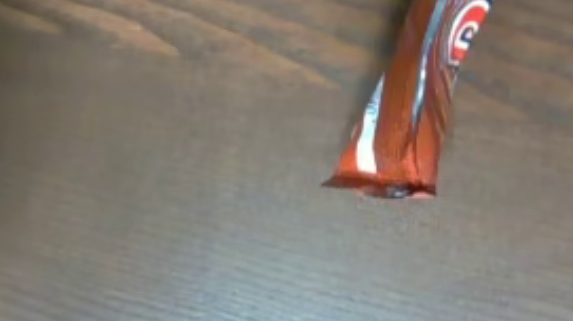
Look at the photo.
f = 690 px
<question>Between the surface at (159, 246) and the surface at (288, 70), what's the distance, in mm? Answer in a sentence.</question>
<answer>The surface at (159, 246) and the surface at (288, 70) sit about 102 mm from each other.</answer>
<question>what depth is the surface at (146, 47) at
In mm, please. Answer in a sentence.</question>
<answer>The z-distance from the camera to the surface at (146, 47) is 332 mm.</answer>
<question>The surface at (426, 43) is how far from the camera, in mm? Answer in a sentence.</question>
<answer>The surface at (426, 43) appears at a camera distance of 278 mm.</answer>
<question>camera to the surface at (159, 246) distance pls
In mm, please. Answer in a sentence.</question>
<answer>The estimated depth of the surface at (159, 246) from the camera is 326 mm.</answer>
<question>Checking: how far is the surface at (288, 70) from my camera right now, in mm? Answer in a sentence.</question>
<answer>Relative to the camera, the surface at (288, 70) sits at a depth of 320 mm.</answer>
